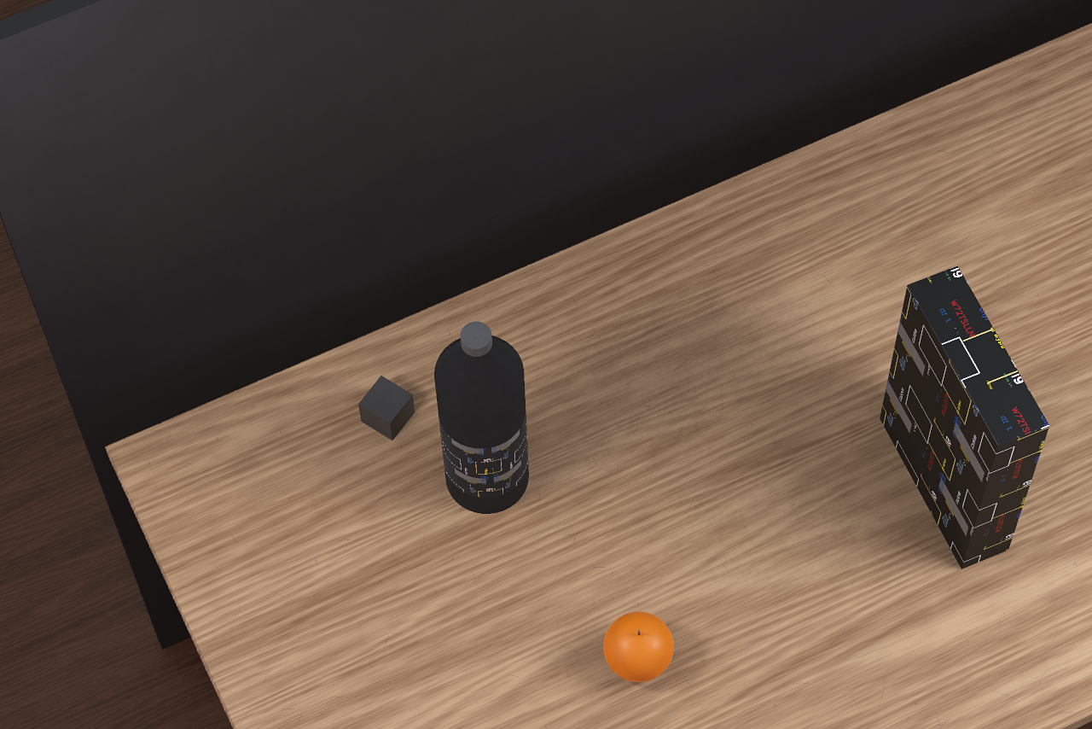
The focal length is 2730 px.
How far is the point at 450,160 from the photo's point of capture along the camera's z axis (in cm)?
297.3

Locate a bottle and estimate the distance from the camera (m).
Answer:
[482,420], 2.660 m

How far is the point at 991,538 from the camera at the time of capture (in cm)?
277.1

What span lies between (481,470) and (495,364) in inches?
6.86

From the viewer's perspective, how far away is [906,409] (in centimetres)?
279.3

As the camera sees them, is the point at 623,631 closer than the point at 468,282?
Yes

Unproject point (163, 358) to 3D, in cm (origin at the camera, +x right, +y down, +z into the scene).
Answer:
(-42.7, -0.6, 304.4)

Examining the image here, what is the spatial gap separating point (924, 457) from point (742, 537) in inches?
8.10

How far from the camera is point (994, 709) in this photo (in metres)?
2.743

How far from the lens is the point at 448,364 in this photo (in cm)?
264.1

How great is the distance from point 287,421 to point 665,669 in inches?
19.48

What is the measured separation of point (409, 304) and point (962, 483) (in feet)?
2.560

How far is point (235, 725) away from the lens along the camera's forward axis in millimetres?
2747

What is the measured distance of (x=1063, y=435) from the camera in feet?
9.464

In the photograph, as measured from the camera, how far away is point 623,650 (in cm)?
271.5

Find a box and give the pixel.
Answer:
(961,416)

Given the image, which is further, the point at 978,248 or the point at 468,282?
the point at 468,282

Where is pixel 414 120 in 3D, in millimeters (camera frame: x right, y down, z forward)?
(-139, -257, 2874)

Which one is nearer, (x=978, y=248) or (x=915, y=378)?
(x=915, y=378)
